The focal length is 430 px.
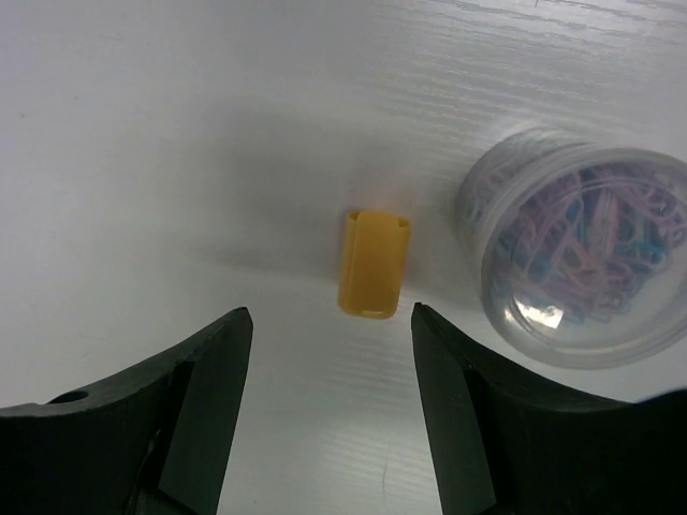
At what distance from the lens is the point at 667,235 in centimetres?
10.0

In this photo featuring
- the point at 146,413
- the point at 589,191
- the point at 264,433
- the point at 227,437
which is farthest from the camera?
the point at 264,433

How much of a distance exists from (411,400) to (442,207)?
0.088 m

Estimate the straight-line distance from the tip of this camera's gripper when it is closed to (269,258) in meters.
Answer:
0.038

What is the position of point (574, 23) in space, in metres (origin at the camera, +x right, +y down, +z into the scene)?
(0.070, -0.073, 0.129)

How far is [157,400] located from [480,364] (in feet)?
0.214

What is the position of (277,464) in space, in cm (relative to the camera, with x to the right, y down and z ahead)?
(-3.4, 10.2, 21.2)

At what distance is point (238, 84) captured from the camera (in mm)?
147

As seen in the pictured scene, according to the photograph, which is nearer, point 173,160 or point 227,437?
point 227,437

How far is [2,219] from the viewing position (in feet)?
0.585

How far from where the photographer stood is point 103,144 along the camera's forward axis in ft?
0.527

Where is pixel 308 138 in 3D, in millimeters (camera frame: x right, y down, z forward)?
(-13, -43, 151)

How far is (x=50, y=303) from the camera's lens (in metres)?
0.192

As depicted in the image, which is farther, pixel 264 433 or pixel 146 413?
pixel 264 433

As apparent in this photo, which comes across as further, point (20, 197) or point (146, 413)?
point (20, 197)

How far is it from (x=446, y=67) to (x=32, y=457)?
142 mm

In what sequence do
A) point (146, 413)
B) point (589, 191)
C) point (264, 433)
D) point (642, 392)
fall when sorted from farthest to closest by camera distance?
point (264, 433)
point (642, 392)
point (589, 191)
point (146, 413)

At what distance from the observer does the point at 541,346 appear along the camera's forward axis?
11.6 centimetres

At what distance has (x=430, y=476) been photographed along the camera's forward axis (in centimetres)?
20.4

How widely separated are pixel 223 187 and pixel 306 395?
0.326 ft

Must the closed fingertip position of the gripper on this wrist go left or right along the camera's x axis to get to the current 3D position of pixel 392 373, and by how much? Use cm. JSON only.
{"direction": "right", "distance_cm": 2.5}

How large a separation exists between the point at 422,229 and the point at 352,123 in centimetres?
4.6

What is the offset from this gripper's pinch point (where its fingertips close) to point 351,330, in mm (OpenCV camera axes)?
(8, 10, 29)

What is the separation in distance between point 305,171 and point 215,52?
0.050 metres

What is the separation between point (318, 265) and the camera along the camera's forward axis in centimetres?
16.9

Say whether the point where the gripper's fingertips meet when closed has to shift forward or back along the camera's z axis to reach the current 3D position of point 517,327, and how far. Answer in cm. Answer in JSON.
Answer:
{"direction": "back", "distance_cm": 3.4}

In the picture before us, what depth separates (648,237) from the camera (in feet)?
0.331
